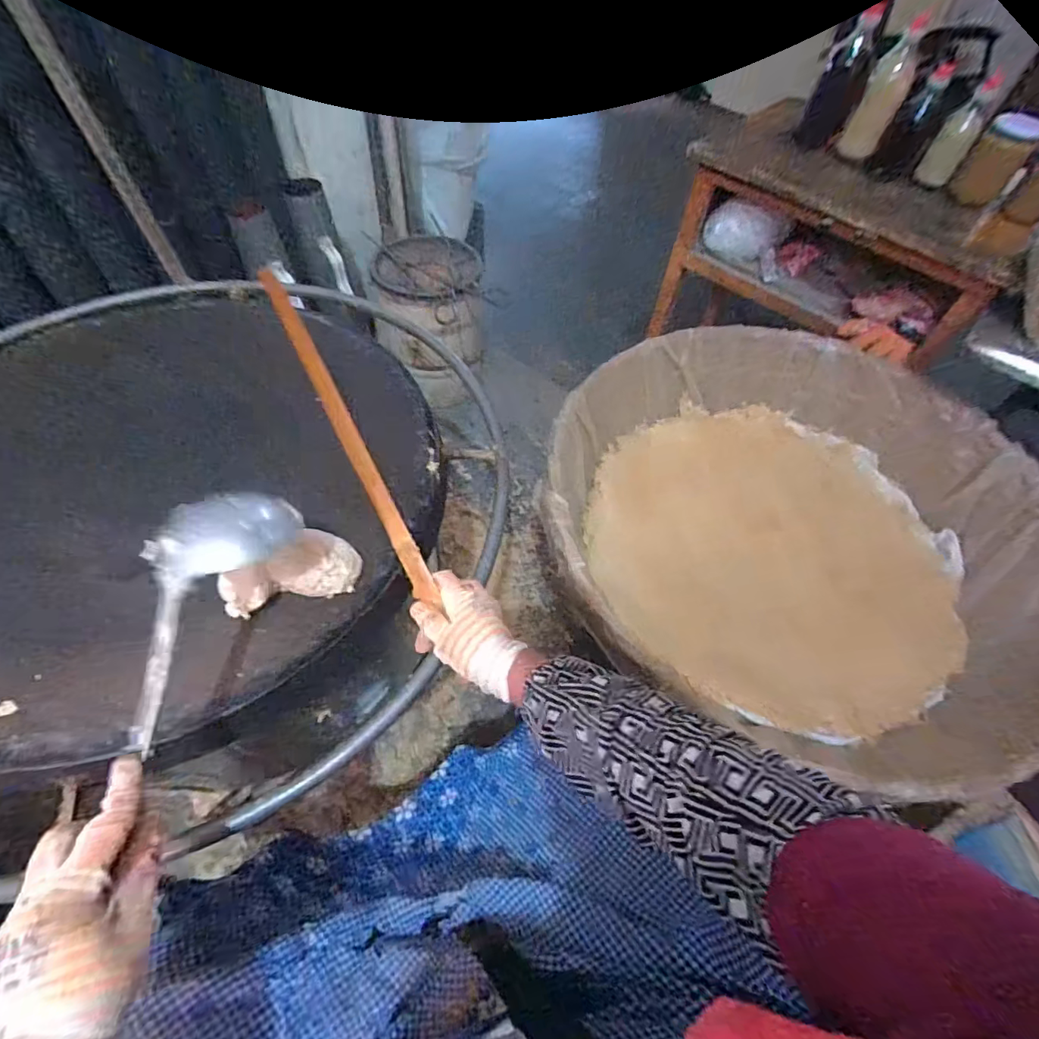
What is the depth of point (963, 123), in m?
0.881
